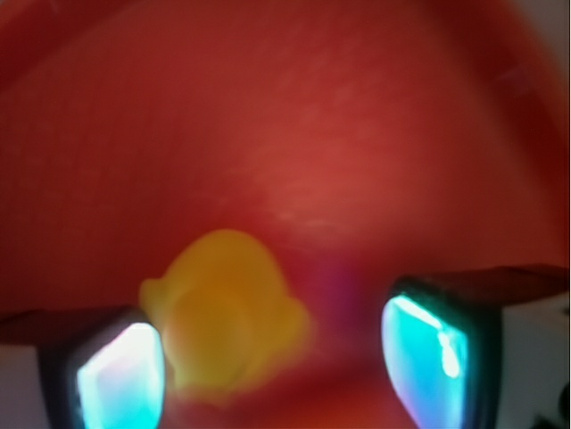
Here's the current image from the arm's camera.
For this image, determine the depth of point [228, 405]. [inches] Roughly is fine. Approximately 4 inches.
Camera distance of point [376, 95] (inches)? Roughly is fine. Close to 4 inches.
Check: point [222, 250] nearer than 8 inches to camera? True or false? true
Could you estimate how far point [434, 152] is from the camera (inches)? Roughly is fine. Its depth is about 4 inches.
Find the depth of point [80, 214]. [inches] Roughly is fine. That's 4 inches.
How far back from the lens is point [373, 399] (inches)? Roughly is fine. Depth: 4 inches.
How far is point [197, 156] from me, looking through this camera (inches)? Roughly is fine. 4 inches, roughly.
how far between point [376, 95] and point [80, 214]
[inches] Roughly is fine. 4 inches
